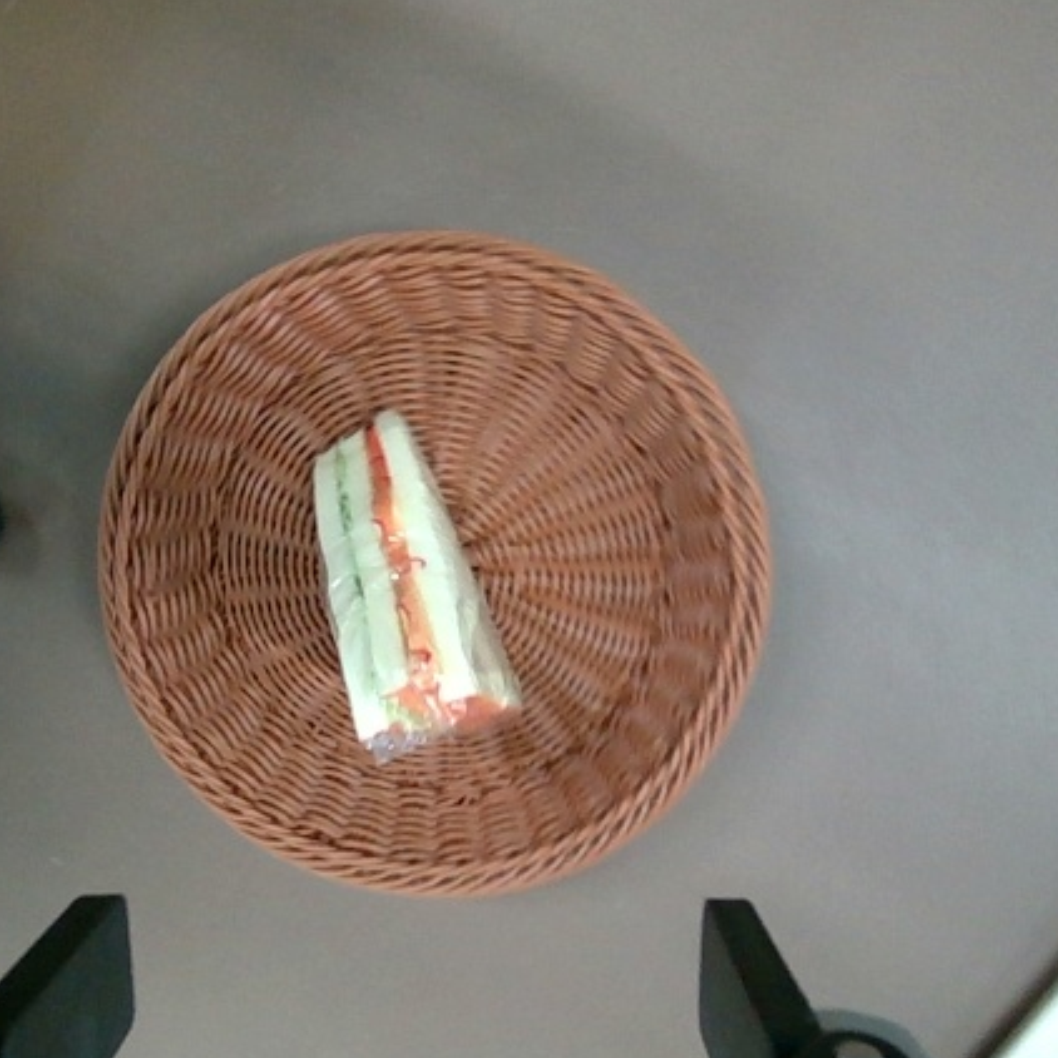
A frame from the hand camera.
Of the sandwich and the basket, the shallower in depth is the sandwich.
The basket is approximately 0.29 m in width.
